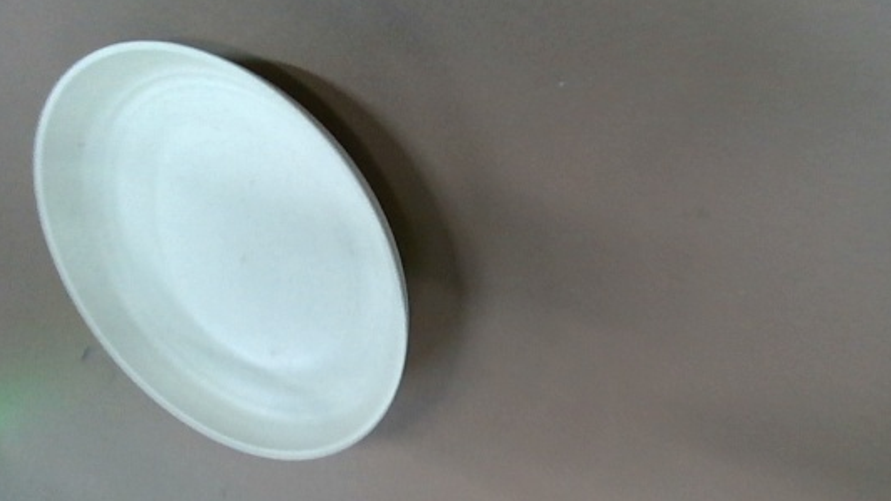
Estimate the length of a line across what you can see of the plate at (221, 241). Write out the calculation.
True size ≈ 19.3 cm
Opposite edges: (58, 84), (385, 410)
Size in the image = √((385 − 58)² + (410 − 84)²) = 462 px
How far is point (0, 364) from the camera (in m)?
0.447
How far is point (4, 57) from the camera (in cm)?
31.4
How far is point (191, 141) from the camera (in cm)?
28.8
